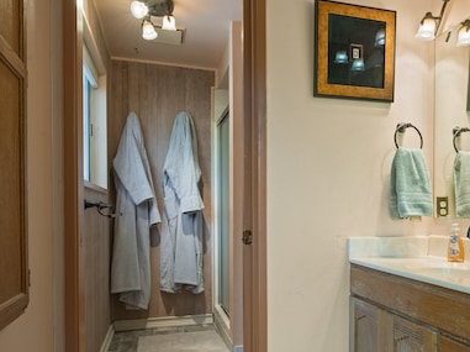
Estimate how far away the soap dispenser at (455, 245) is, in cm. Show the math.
Edges: (456, 223), (456, 263)
Physical size ≈ 19.5 cm
Size in pixels = 263 − 223 = 40 px
Focal length ≈ 370 px
Distance from the camera = focal length × physical size ÷ size in pixels = 370 × 19.5 ÷ 40 = 180.4 cm
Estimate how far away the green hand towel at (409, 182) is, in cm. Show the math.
Edges: (408, 147), (412, 217)
Physical size ≈ 36.4 cm
Size in pixels = √((412 − 408)² + (217 − 147)²) = 70 px
Distance from the camera = focal length × physical size ÷ size in pixels = 370 × 36.4 ÷ 70 = 192.4 cm
